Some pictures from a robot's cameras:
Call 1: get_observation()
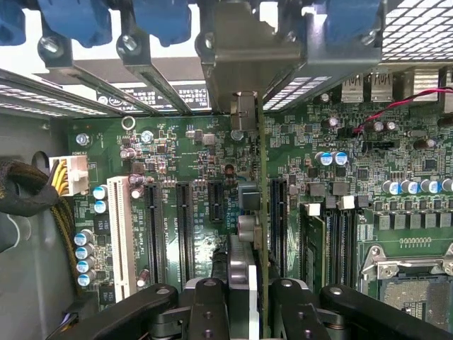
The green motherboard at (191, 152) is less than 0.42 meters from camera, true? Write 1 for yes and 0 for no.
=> 1
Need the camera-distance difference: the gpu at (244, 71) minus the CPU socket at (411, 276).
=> -0.106 meters
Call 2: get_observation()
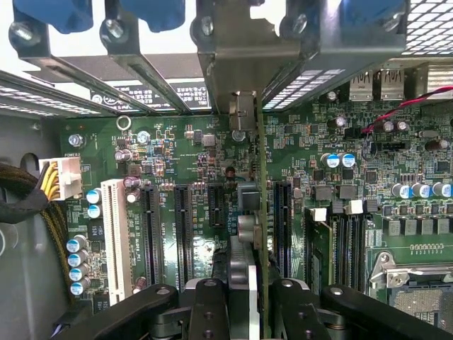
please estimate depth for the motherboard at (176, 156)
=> 0.172 meters
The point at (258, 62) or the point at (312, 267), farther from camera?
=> the point at (312, 267)
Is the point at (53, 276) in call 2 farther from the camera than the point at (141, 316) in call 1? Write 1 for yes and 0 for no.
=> 1
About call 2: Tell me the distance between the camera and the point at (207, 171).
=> 0.173 meters
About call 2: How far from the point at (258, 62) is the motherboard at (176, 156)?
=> 0.109 meters
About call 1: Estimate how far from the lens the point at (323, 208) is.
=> 0.173 meters
